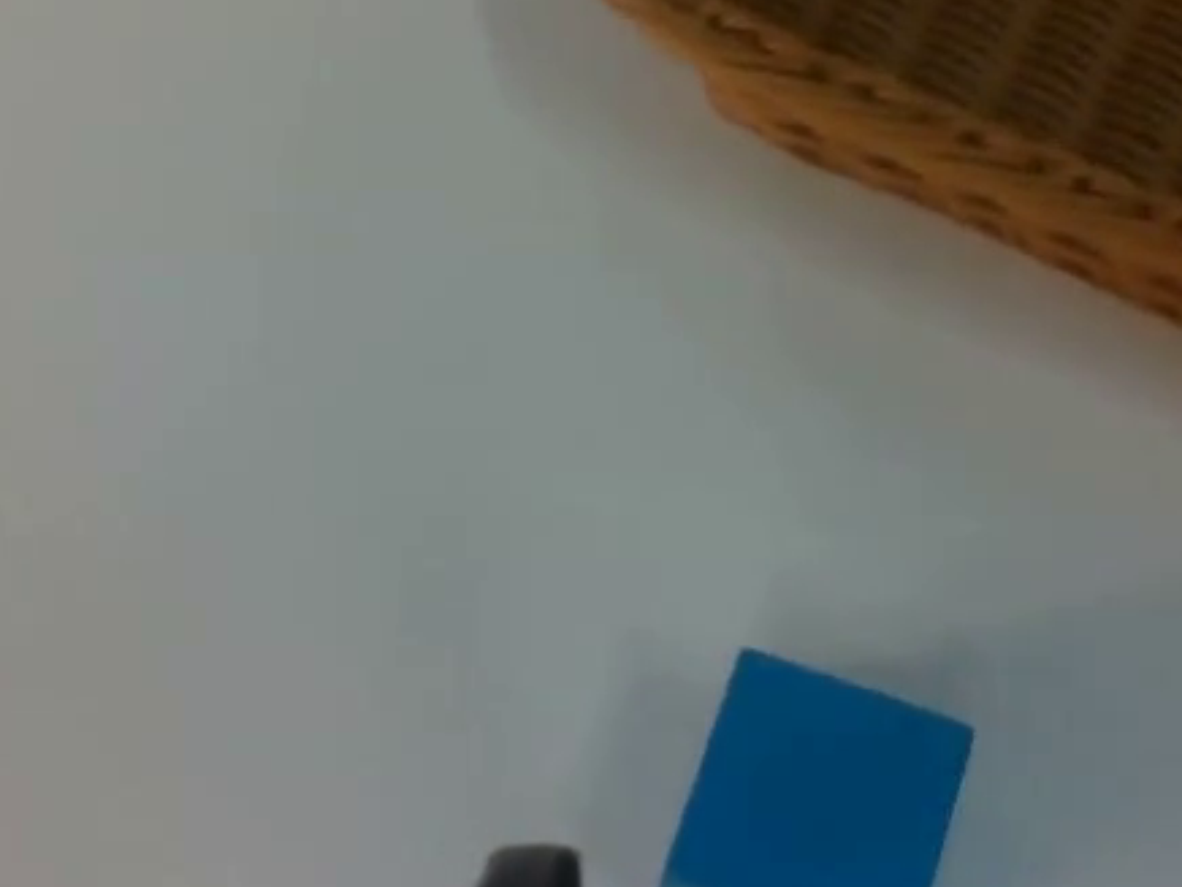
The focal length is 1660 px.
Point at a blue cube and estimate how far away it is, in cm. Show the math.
Pixel: (820, 809)
Edges: (698, 777), (936, 860)
Size in pixels = √((936 - 698)² + (860 - 777)²) = 252 px
Real size ≈ 4.8 cm
Distance from the camera = focal length × real size / size in pixels = 1660 × 4.8 / 252 = 31.6 cm
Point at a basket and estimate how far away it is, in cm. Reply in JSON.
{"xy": [1175, 52], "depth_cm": 43.4}
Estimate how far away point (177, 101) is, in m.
0.431
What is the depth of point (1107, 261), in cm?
40.0
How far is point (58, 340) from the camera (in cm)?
40.6
